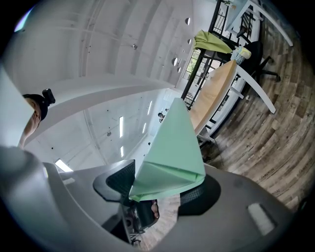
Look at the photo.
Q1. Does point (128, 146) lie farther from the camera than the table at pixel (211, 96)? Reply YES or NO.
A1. YES.

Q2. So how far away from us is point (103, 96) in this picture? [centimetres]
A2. 103.5 centimetres.

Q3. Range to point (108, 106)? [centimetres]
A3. 285.9 centimetres.

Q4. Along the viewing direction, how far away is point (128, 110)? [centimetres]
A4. 427.7 centimetres.

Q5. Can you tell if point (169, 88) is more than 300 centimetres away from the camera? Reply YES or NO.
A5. YES.

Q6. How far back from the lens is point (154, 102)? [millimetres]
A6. 6168 millimetres.

